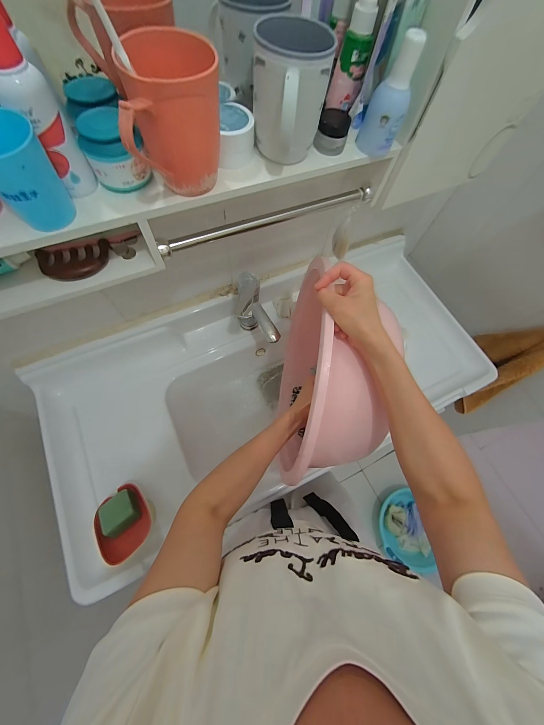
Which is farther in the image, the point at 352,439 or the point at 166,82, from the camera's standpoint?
the point at 352,439

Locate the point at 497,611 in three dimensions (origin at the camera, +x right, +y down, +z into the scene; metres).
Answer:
(0.169, 0.186, 0.203)

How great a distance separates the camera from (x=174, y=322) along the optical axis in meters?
0.659

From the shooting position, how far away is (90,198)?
0.312 m

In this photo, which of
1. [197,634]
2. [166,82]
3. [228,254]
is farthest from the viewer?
[228,254]

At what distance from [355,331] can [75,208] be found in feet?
1.148

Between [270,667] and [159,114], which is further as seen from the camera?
[159,114]

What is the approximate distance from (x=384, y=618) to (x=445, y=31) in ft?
1.945

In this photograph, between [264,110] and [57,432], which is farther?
[57,432]

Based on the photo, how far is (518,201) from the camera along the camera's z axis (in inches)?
25.16

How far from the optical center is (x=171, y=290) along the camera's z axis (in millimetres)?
591

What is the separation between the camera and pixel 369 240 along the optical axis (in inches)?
28.62

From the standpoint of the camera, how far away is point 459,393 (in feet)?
2.154

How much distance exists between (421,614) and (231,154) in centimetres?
49.9

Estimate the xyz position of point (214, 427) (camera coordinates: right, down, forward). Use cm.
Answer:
(-15.5, 17.5, 73.2)

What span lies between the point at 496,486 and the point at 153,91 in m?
1.914

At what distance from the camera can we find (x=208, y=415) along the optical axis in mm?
724

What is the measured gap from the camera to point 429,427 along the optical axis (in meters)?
0.307

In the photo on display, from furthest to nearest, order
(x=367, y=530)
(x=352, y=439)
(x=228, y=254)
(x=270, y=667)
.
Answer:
(x=367, y=530) > (x=228, y=254) > (x=352, y=439) > (x=270, y=667)

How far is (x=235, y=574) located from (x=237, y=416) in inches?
20.69

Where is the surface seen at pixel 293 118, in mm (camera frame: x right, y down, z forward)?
(23, -254, 281)

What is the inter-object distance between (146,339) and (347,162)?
1.768ft

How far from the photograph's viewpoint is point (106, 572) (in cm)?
48.4
